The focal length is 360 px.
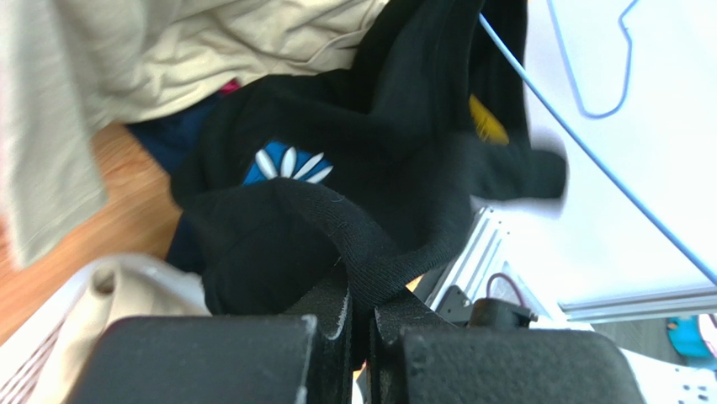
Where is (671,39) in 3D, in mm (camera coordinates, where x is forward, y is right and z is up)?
(440, 375, 202)

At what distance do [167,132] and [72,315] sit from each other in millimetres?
222

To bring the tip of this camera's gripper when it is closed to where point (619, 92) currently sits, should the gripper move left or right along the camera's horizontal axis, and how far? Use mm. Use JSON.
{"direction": "right", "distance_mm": 356}

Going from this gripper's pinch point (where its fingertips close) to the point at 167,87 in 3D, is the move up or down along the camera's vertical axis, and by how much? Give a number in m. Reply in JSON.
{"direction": "up", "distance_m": 0.129}

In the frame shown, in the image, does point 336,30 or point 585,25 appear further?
point 585,25

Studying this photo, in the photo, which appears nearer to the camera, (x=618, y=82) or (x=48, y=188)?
(x=48, y=188)

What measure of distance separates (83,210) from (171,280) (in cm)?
7.9

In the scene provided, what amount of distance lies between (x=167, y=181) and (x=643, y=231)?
2.338 ft

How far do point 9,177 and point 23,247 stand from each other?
6.0 cm

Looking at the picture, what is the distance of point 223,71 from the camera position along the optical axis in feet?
1.286

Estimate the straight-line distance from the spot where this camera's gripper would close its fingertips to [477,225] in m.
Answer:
0.602

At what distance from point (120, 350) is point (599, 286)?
2.763 feet

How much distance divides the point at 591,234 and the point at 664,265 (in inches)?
4.63

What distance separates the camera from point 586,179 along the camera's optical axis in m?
0.600

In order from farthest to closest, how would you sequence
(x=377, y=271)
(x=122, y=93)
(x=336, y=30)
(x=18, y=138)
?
(x=336, y=30) → (x=122, y=93) → (x=18, y=138) → (x=377, y=271)

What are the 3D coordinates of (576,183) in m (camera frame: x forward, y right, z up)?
(0.613, 0.360, 0.037)

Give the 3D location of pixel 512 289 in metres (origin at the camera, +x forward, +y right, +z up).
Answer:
(0.694, 0.283, -0.161)

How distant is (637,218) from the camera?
0.589 meters

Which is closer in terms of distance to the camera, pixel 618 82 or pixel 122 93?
pixel 122 93

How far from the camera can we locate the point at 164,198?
40.0cm

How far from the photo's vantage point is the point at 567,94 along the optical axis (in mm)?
538

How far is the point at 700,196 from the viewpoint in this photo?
519 millimetres

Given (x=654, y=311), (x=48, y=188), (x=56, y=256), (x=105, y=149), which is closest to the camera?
(x=48, y=188)

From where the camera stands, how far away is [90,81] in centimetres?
22.1

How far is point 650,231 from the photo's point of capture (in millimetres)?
588

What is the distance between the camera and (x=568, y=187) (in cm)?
62.4

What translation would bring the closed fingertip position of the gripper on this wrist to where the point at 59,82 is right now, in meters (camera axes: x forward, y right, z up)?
(0.010, -0.134, 0.073)
